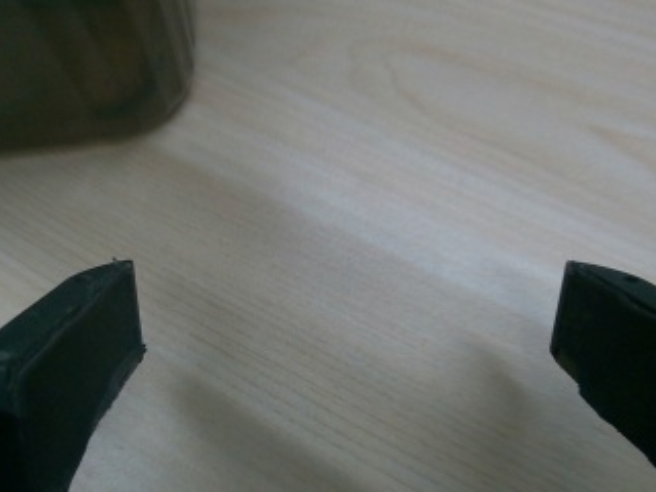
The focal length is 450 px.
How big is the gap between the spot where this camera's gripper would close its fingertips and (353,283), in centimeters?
0.8

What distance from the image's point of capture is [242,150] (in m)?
0.14

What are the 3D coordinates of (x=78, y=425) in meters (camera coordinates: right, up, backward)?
(-0.037, -0.027, -0.064)

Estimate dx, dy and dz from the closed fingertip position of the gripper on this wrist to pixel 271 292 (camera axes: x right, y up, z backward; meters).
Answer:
(-0.018, -0.006, -0.005)

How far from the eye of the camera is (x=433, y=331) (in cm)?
11.4

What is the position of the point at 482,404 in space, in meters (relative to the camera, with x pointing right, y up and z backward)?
(0.036, -0.037, -0.106)

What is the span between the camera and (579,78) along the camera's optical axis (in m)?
0.15

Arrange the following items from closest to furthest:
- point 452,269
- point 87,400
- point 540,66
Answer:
point 87,400
point 452,269
point 540,66

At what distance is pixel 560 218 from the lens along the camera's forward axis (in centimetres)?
12.9

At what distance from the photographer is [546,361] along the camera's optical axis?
4.38 inches

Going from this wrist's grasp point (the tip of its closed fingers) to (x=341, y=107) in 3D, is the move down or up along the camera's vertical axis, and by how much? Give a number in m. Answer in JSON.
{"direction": "up", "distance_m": 0.051}

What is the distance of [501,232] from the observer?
12.6cm

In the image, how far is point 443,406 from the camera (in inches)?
4.18

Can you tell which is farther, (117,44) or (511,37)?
(511,37)

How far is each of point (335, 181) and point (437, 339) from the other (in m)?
0.05

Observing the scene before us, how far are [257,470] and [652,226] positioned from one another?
0.12 m

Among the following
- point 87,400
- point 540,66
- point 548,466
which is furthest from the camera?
point 540,66

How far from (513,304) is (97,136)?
13.1cm

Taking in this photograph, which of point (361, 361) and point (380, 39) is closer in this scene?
point (361, 361)

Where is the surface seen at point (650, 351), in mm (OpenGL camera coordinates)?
(47, -15, -67)

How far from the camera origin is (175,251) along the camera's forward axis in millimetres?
122

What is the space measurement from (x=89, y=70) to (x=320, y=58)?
0.07 m

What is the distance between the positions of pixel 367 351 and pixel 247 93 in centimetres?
9.3

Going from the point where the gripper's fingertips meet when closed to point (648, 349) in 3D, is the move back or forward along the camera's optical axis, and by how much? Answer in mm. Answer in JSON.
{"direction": "back", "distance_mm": 46}

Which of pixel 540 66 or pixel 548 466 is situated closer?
pixel 548 466

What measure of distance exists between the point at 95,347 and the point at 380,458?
67 millimetres

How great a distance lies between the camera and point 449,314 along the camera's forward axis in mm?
116
